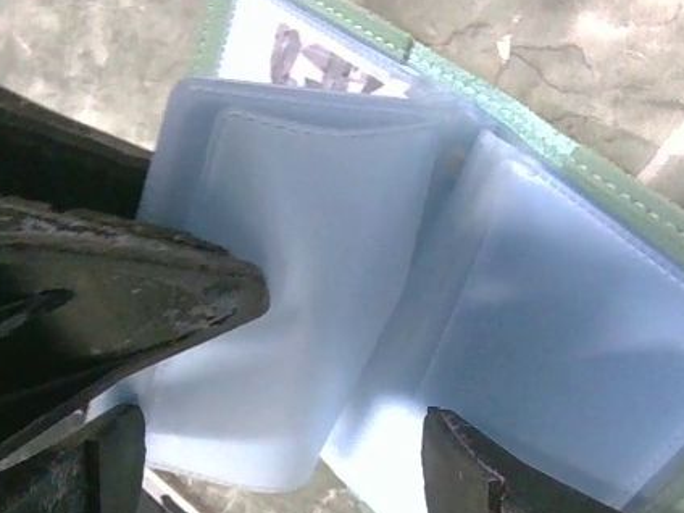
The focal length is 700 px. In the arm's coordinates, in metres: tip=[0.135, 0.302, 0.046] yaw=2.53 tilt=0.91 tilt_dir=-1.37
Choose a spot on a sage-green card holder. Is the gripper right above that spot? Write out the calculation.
Sage-green card holder: pixel (289, 36)
Where the gripper would land: (282, 426)
Gap right in the picture ~ -0.031 m
Gap up in the picture ~ 0.082 m
Picture right, in the arm's axes = (cos(yaw), sin(yaw)) = (cos(2.53), sin(2.53)) = (-0.819, 0.574)
Picture up, in the arm's axes = (-sin(yaw), cos(yaw)) = (-0.574, -0.819)
Move = gap right * picture right + gap up * picture up = -0.031 * (-0.819, 0.574) + 0.082 * (-0.574, -0.819) = (-0.022, -0.085) m
New position = tip + move = (0.135, 0.302) + (-0.022, -0.085) = (0.113, 0.217) m
Distance to move = sqrt((-0.022)**2 + (-0.085)**2) = 0.088 m
Lined up (within 0.02 m)? 0.088 >= 0.02, so no
